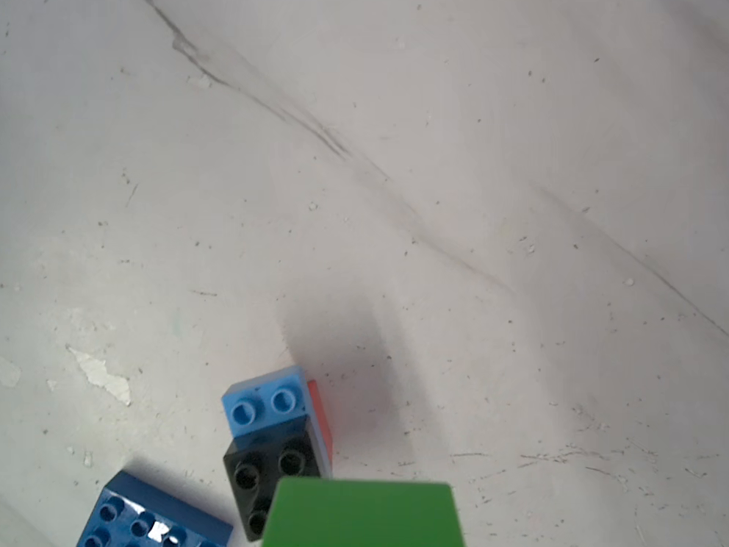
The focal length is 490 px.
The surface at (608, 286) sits 25.7 cm from the camera.
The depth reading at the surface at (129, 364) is 24.3 cm.
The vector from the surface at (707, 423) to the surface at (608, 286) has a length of 8.9 cm.
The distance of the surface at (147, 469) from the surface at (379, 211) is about 16.9 cm.
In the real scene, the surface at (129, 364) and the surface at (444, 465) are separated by 16.7 cm, point to point.
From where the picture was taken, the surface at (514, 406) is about 25.5 cm away.
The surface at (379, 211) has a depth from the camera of 24.9 cm.
